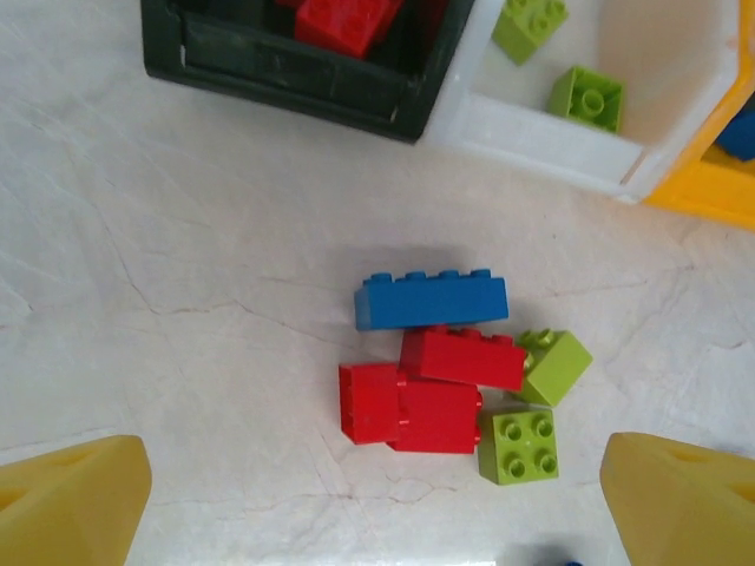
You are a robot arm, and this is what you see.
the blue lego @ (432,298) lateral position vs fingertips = 1.0 inches right
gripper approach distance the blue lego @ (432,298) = 4.3 inches
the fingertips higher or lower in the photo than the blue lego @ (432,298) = lower
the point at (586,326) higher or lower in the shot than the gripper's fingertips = higher
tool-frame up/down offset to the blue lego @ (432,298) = 0.8 inches down
